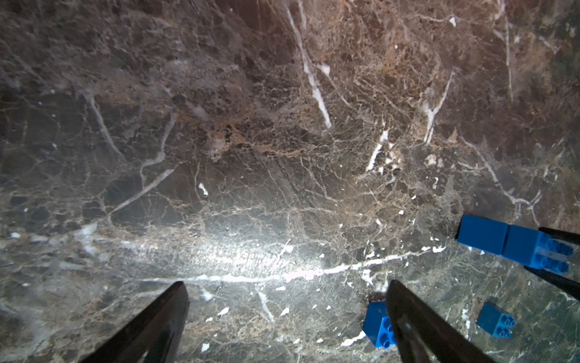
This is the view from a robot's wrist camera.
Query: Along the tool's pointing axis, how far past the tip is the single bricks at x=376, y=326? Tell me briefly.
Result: 55 millimetres along the approach axis.
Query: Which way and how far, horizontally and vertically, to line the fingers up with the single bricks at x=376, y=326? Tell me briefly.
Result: Slide 91 millimetres right and 128 millimetres down.
